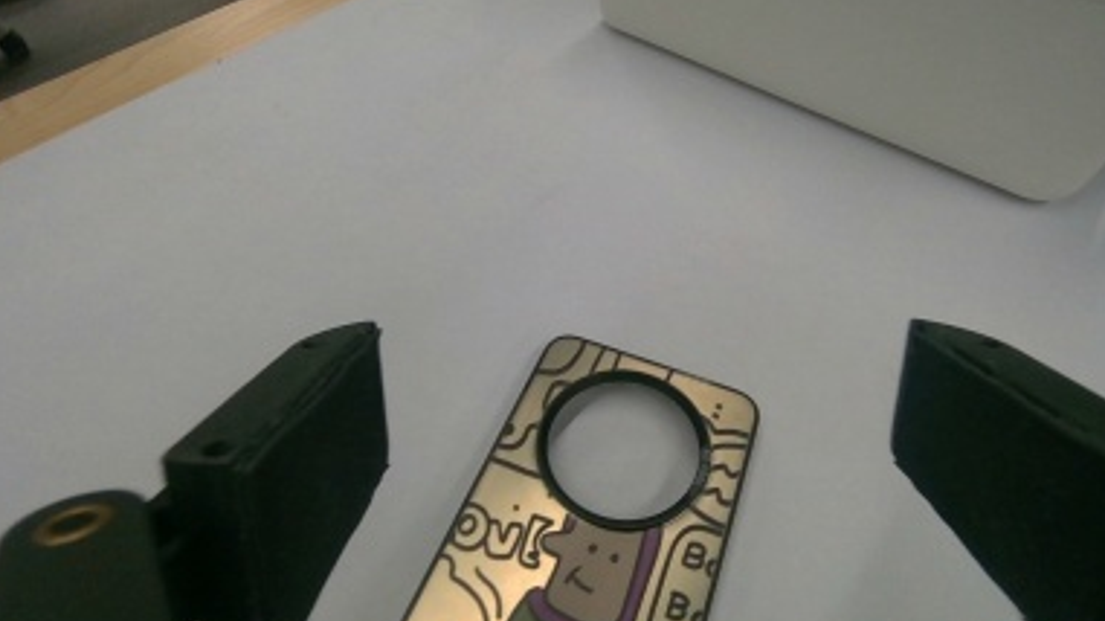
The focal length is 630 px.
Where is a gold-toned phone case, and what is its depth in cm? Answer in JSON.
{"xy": [564, 584], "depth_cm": 18.0}
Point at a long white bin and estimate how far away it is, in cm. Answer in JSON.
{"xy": [1002, 68], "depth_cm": 25.0}
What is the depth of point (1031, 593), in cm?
7.2
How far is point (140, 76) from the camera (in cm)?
38.0
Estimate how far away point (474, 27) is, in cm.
37.8
